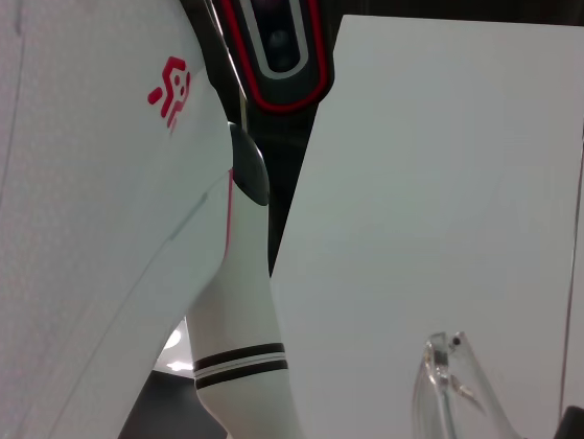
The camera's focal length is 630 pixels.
In camera coordinates, the spot at pixel (x=474, y=65) has a depth of 997 millimeters.
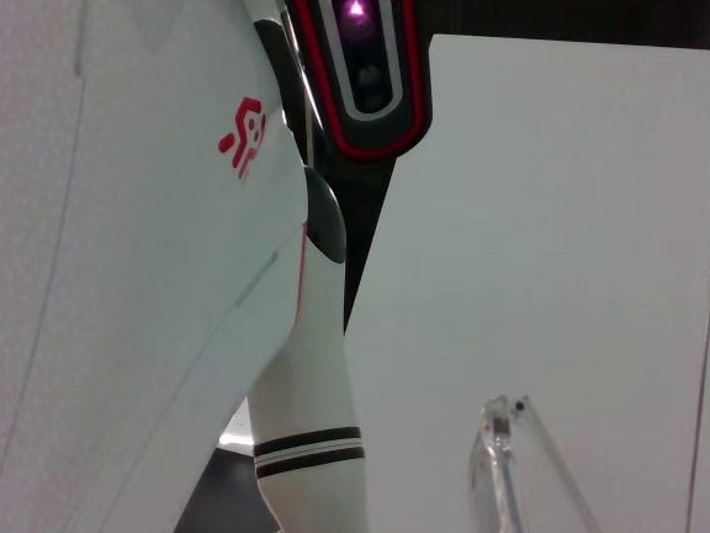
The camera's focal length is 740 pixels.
In camera coordinates, the spot at pixel (x=114, y=518) has a depth of 258 millimeters.
